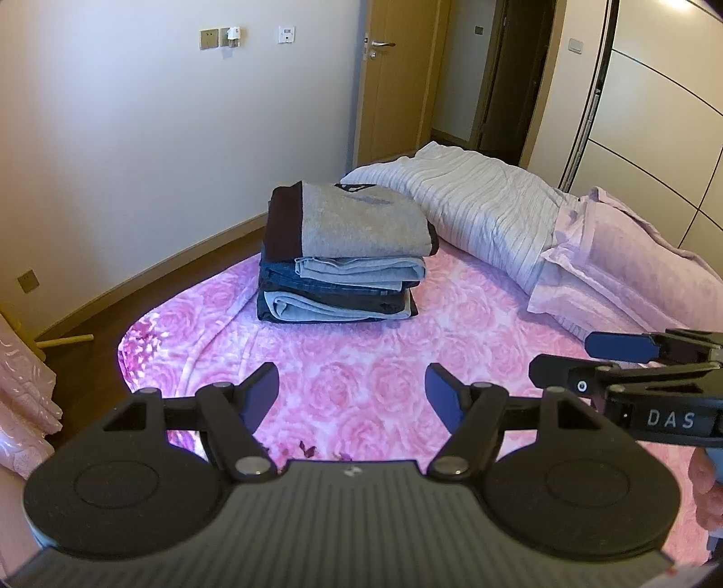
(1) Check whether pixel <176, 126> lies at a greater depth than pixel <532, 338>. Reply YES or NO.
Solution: YES.
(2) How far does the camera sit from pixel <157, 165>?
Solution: 45.9 in.
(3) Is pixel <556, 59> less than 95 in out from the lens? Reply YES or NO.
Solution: YES.
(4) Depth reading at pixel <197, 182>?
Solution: 53.7 in.
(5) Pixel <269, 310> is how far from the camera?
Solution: 26.2 in.
